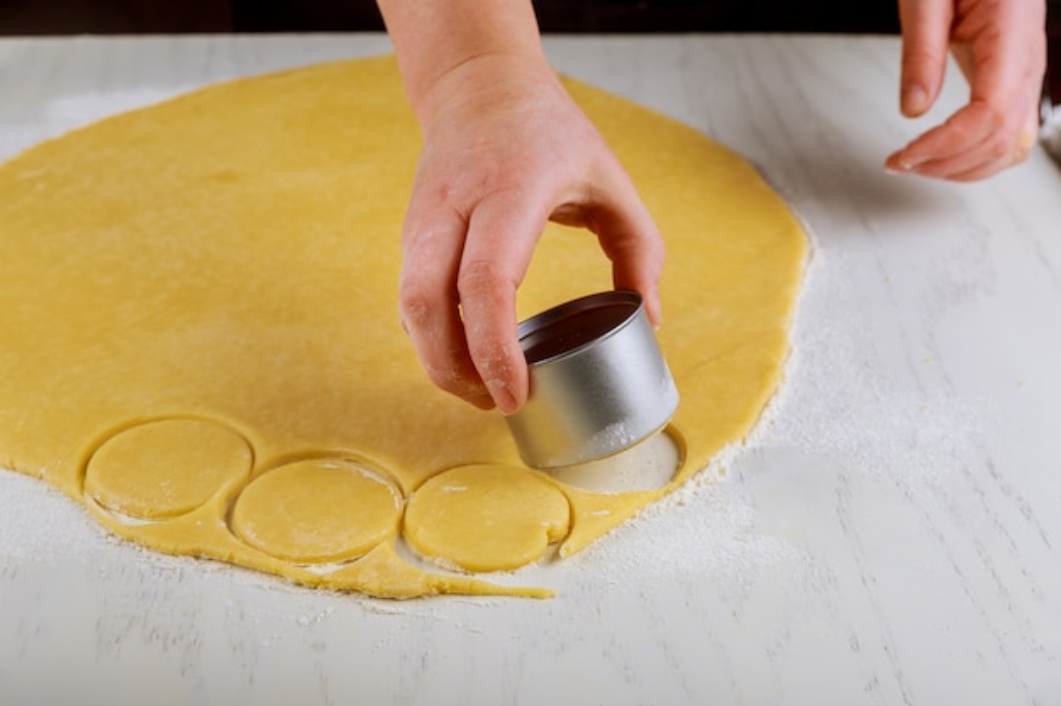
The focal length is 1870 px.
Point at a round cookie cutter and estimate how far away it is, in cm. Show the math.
Location: (592, 381)
Opposite edges: (549, 468), (634, 292)
Apparent size = √((634 - 549)² + (468 - 292)²) = 195 px
Actual size ≈ 8.4 cm
Distance from the camera = focal length × actual size / apparent size = 1870 × 8.4 / 195 = 80.6 cm
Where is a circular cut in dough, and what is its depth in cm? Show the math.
Location: (317, 512)
Opposite edges: (233, 517), (400, 505)
Apparent size = √((400 - 233)² + (517 - 505)²) = 167 px
Actual size ≈ 7.3 cm
Distance from the camera = focal length × actual size / apparent size = 1870 × 7.3 / 167 = 81.7 cm
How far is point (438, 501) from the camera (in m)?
0.82
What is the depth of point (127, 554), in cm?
80.4
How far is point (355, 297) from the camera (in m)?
0.96
